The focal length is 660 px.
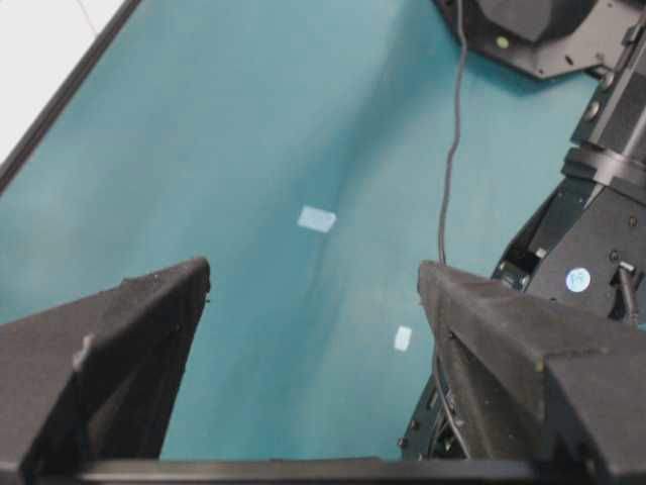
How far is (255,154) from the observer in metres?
0.536

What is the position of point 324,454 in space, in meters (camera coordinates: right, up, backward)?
(0.004, -0.140, -0.454)

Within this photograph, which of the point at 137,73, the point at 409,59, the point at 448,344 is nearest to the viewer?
the point at 448,344

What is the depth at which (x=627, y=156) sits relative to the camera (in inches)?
11.74

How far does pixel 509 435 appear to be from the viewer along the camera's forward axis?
0.117 meters

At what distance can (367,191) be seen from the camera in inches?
21.57

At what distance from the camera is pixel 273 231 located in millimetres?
513

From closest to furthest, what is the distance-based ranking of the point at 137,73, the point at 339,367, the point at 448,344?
the point at 448,344
the point at 339,367
the point at 137,73

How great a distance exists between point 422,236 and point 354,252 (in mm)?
62

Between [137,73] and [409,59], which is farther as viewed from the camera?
[409,59]

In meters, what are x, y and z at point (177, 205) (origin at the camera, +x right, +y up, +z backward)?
(-0.108, 0.035, -0.502)

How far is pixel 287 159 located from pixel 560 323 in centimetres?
45.2

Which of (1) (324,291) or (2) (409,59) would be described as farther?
(2) (409,59)

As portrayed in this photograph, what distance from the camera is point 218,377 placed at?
458 mm

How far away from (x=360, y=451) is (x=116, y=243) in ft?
0.757

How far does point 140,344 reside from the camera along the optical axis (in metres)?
0.112

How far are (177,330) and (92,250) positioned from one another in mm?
365

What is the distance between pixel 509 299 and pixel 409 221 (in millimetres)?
434

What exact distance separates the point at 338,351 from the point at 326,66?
26.1 centimetres

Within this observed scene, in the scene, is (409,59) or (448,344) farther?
(409,59)

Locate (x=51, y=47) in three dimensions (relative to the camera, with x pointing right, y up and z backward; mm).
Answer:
(-214, 163, -525)

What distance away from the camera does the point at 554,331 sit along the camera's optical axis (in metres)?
0.099

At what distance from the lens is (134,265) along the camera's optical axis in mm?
476
